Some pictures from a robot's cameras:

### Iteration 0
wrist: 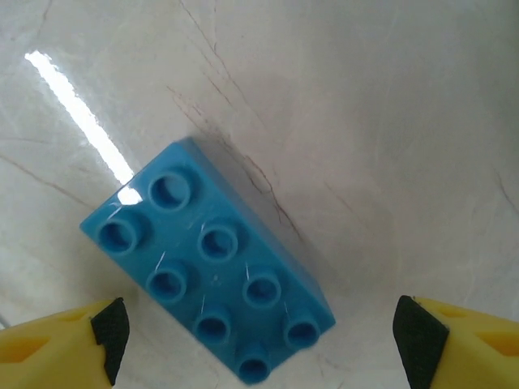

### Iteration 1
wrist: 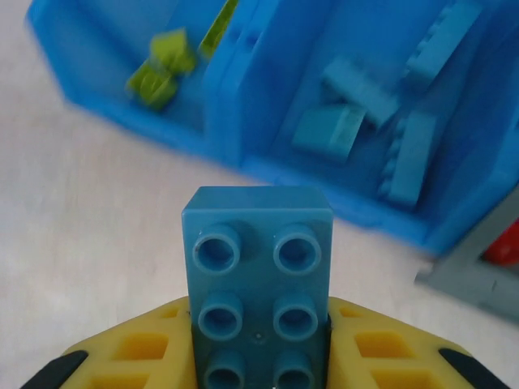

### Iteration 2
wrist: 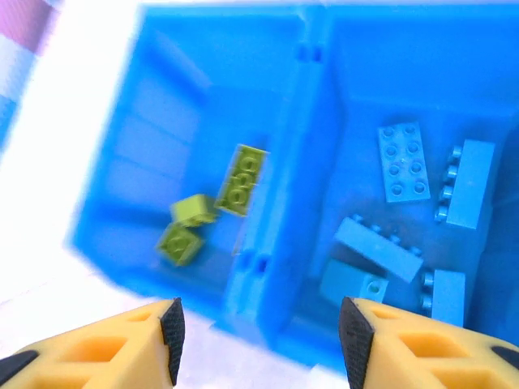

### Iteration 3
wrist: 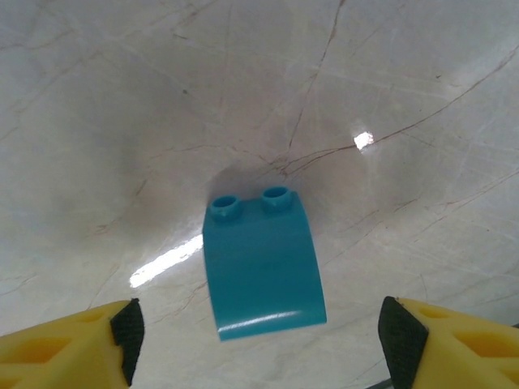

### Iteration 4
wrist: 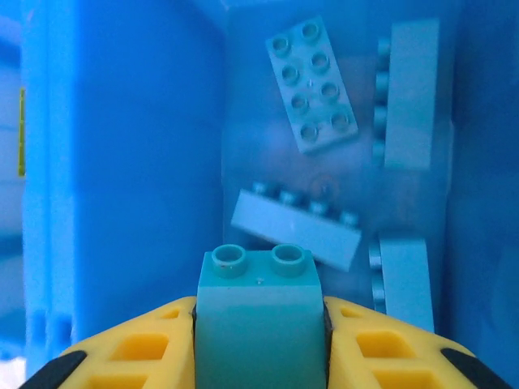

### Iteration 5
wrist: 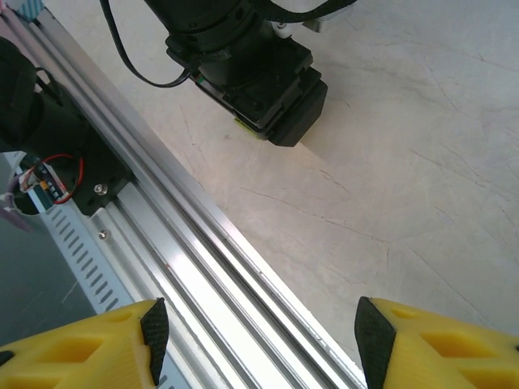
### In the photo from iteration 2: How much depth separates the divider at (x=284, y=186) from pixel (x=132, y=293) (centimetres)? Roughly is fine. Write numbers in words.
nine centimetres

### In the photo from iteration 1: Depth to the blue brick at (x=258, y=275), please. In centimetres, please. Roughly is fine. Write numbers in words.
seven centimetres

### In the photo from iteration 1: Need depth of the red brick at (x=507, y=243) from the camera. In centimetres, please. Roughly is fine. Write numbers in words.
twenty-one centimetres

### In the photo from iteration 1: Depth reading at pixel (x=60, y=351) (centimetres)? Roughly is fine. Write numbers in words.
twenty-nine centimetres

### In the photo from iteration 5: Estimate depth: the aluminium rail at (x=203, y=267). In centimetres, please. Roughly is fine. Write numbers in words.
thirty centimetres

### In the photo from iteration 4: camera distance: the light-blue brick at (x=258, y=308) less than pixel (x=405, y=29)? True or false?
true

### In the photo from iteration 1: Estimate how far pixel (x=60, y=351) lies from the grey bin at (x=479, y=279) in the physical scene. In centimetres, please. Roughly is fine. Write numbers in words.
thirty-four centimetres

